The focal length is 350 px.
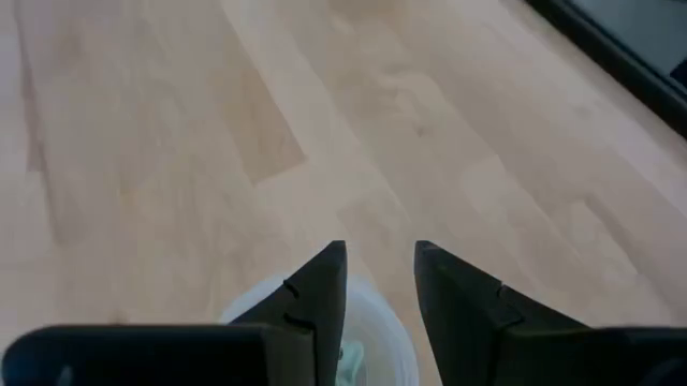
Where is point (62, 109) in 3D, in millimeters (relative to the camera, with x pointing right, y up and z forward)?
(-242, 73, 294)

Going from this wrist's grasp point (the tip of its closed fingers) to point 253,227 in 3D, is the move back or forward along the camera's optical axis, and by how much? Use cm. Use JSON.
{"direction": "forward", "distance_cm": 14.0}

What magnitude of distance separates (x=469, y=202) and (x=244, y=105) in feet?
0.664

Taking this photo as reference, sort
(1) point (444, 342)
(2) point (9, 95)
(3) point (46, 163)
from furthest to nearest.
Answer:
(2) point (9, 95), (3) point (46, 163), (1) point (444, 342)

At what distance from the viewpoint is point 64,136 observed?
281 millimetres

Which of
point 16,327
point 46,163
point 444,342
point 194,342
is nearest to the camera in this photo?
point 194,342

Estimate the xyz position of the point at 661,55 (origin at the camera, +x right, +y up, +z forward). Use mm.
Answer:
(290, 128, 315)

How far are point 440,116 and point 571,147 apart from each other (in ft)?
0.360

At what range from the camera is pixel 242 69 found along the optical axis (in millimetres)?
317

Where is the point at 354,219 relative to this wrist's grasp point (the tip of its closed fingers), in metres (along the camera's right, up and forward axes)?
(-0.004, 0.001, 0.144)

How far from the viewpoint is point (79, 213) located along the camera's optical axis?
25.1 cm

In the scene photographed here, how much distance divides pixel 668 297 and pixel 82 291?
39.2 cm

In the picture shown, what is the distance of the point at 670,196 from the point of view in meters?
0.265

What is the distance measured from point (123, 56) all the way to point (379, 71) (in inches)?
9.46

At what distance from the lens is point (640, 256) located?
0.244 meters

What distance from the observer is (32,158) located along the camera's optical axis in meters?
0.272

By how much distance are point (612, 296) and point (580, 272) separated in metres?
0.023

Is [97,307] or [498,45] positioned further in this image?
[498,45]

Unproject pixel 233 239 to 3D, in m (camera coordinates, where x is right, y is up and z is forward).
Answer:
(-0.079, -0.032, 0.245)

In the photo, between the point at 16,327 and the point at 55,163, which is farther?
the point at 55,163

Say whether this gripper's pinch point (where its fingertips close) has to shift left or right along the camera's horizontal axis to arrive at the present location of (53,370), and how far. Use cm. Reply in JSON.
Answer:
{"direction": "left", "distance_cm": 4.1}

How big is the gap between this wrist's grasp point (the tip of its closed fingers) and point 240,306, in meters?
0.145

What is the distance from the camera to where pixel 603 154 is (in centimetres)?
28.2

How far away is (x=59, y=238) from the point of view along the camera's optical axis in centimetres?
24.3

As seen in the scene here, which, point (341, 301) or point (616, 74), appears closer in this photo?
point (341, 301)

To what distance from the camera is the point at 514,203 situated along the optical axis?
26.1cm

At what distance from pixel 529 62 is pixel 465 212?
0.587 ft
